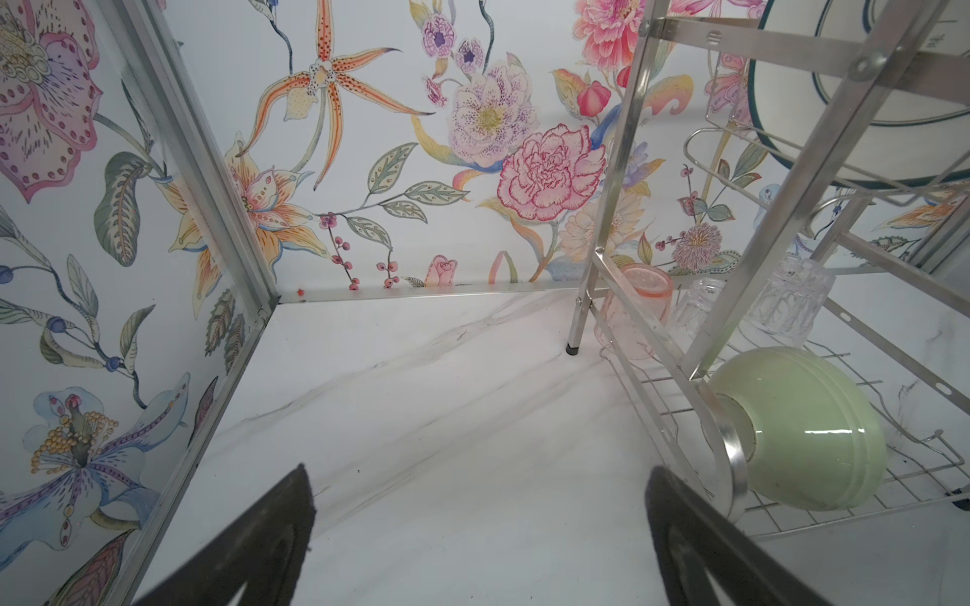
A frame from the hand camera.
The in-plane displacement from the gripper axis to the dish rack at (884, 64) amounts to 5.9 inches right and 4.0 inches up.
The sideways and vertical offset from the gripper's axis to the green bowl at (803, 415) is 8.8 inches right and 3.4 inches down.
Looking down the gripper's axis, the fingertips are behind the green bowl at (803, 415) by 4.3 inches.
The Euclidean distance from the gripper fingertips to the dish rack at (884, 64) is 7.9 inches.
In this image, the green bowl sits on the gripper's right.
